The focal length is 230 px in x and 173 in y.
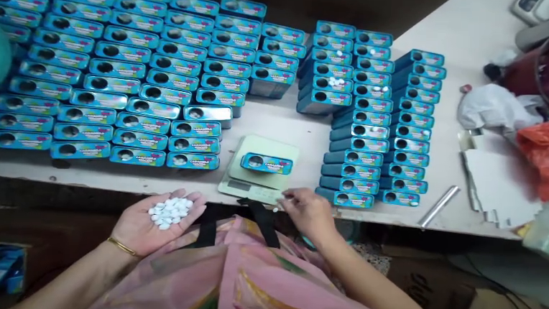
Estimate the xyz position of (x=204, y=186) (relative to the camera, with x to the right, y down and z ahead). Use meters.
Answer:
(-0.147, 0.091, 0.471)

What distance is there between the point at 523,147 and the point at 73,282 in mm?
917

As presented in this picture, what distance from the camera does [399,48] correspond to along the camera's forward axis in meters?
0.99

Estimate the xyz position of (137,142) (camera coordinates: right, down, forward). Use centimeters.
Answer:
(-22.9, -2.7, 37.4)

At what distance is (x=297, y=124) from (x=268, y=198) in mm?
234

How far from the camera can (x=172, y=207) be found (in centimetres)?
31.7

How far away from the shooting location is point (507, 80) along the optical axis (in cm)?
63.6

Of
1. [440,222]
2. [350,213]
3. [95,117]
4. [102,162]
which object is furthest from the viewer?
[440,222]

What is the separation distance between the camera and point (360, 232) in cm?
119.8

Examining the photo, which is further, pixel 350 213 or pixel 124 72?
pixel 350 213

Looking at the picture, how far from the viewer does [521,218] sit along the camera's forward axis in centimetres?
63.9

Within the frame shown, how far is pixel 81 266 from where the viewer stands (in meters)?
0.24

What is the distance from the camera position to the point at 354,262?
1.024ft

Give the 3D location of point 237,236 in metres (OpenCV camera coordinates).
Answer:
(-0.049, 0.143, 0.293)

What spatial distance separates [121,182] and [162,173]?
8.3cm

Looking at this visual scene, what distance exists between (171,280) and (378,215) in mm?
510

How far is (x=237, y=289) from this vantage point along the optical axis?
0.17 meters

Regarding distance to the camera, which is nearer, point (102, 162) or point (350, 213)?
point (102, 162)

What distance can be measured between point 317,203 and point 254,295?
0.20 metres

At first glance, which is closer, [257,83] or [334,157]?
[257,83]

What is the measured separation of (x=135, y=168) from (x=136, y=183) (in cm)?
4.1

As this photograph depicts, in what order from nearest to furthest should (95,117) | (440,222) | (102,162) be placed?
1. (95,117)
2. (102,162)
3. (440,222)

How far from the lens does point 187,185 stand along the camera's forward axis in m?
0.47
